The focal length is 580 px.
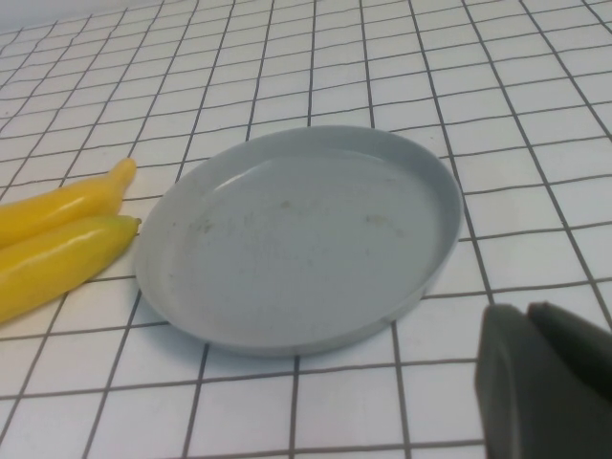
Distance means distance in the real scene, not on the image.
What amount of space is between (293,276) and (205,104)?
24.3cm

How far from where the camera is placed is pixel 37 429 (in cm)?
29.3

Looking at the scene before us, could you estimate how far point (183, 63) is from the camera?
58.8 centimetres

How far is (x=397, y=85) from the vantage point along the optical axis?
1.562ft

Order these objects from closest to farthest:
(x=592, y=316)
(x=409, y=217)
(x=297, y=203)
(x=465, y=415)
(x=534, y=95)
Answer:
(x=465, y=415)
(x=592, y=316)
(x=409, y=217)
(x=297, y=203)
(x=534, y=95)

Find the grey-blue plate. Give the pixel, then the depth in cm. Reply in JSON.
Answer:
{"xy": [297, 239], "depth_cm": 35.8}

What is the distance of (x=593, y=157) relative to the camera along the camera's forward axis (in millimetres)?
366

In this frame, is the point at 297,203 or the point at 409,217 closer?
the point at 409,217

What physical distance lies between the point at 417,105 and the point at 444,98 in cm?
2.1

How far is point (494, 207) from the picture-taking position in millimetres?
349

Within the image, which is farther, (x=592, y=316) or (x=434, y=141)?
(x=434, y=141)

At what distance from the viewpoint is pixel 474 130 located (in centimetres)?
41.0

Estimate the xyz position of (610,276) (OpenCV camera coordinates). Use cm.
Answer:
(15.6, 1.8, 29.7)

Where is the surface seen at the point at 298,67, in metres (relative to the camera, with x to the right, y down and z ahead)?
(-0.004, -0.160, 0.534)

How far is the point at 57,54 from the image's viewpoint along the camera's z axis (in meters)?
0.672

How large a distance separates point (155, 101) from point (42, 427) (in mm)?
330

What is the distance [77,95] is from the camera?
1.902ft

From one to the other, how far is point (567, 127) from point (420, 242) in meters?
0.147
